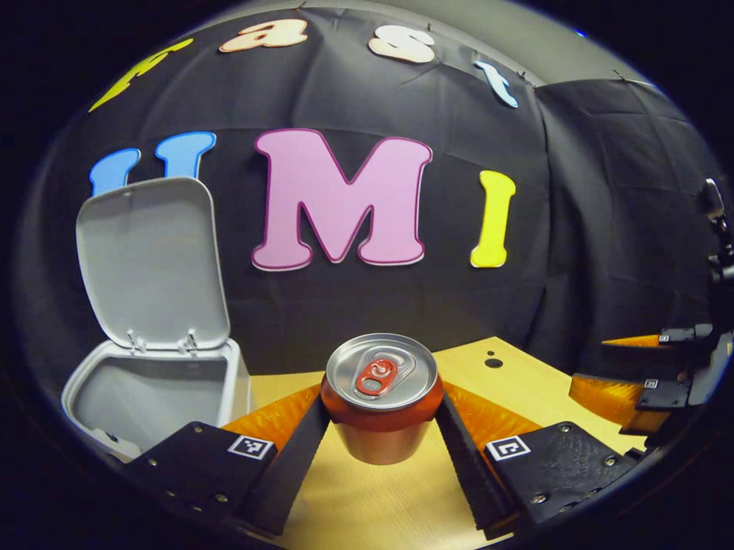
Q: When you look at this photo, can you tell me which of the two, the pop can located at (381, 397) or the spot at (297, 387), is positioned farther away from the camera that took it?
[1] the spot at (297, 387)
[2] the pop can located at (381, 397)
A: 1
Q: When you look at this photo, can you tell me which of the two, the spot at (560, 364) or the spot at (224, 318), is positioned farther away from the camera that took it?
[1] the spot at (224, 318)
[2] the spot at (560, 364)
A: 2
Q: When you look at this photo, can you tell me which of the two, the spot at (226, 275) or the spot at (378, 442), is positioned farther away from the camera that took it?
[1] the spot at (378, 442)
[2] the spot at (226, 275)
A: 2
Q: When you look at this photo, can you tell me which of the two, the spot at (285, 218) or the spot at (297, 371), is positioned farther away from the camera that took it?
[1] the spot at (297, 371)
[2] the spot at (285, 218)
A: 1
